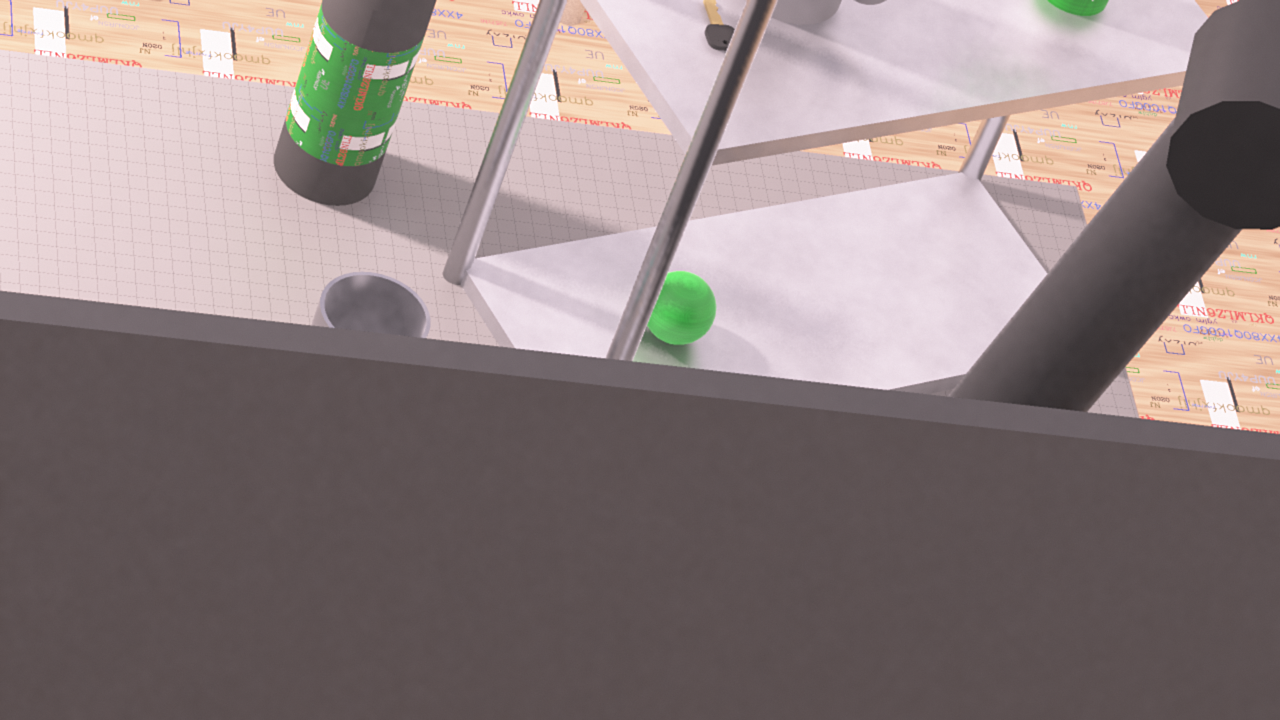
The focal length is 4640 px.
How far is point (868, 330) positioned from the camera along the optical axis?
132.76 inches

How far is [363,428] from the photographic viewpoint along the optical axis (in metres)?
2.391

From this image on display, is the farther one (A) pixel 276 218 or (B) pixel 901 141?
(B) pixel 901 141

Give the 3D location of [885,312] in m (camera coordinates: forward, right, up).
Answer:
(3.391, 0.180, 0.035)

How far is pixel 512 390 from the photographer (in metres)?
2.384

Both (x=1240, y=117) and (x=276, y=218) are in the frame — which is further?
(x=276, y=218)

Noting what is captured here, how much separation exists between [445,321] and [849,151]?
4.745 ft

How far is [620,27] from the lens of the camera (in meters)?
3.071

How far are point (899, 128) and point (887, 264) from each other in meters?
0.345

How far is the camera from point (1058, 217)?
11.638 feet

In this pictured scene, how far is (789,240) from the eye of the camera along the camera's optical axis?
341.7 centimetres

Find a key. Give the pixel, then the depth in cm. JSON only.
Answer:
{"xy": [717, 28], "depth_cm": 309.3}

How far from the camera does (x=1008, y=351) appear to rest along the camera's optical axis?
2940 millimetres

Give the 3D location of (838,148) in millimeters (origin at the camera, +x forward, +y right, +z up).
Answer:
(4665, 200, 213)

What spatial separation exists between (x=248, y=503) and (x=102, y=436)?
94 mm

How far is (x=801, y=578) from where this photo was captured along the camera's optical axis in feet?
8.269

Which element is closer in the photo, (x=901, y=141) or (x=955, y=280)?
(x=955, y=280)

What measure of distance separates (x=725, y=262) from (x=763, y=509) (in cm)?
91.7
